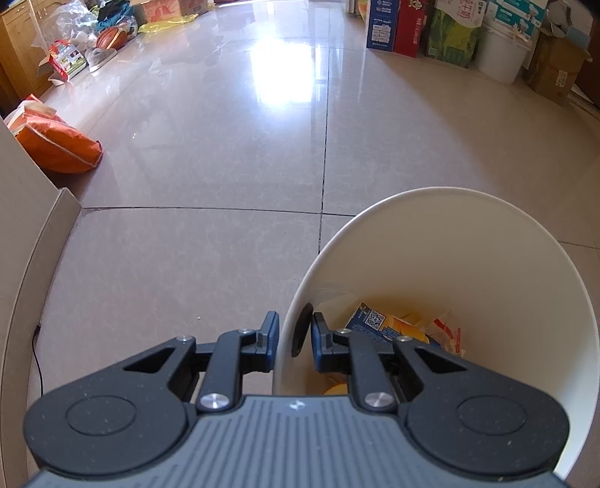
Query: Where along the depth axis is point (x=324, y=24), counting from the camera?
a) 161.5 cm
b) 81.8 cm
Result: b) 81.8 cm
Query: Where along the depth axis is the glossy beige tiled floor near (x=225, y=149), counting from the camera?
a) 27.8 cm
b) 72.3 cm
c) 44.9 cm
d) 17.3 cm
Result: c) 44.9 cm
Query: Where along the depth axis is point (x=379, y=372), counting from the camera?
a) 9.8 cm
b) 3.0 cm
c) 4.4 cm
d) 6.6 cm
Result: d) 6.6 cm
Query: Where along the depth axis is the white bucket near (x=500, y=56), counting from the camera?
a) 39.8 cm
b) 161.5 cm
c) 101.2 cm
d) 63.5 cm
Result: d) 63.5 cm
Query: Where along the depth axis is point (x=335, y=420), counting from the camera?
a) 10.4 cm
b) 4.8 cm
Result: b) 4.8 cm
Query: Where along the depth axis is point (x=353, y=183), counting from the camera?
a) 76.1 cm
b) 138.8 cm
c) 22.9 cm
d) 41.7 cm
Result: d) 41.7 cm
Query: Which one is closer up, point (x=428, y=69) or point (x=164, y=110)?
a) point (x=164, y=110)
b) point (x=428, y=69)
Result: a) point (x=164, y=110)
